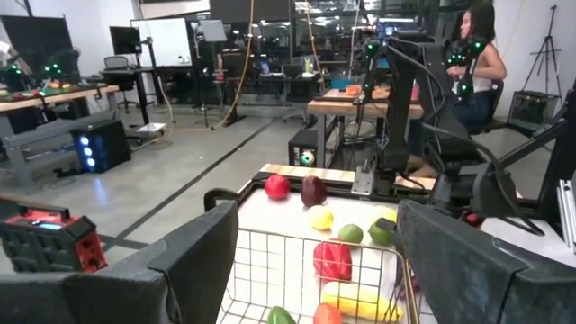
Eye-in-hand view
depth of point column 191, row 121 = 4.7 metres.
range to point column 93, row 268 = 1.6 metres.
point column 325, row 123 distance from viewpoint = 2.1 metres.
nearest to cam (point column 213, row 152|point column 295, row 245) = Point column 295, row 245.
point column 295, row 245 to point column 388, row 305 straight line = 0.2 metres.
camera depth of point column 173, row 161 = 3.3 metres.
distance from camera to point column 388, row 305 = 0.4 metres.
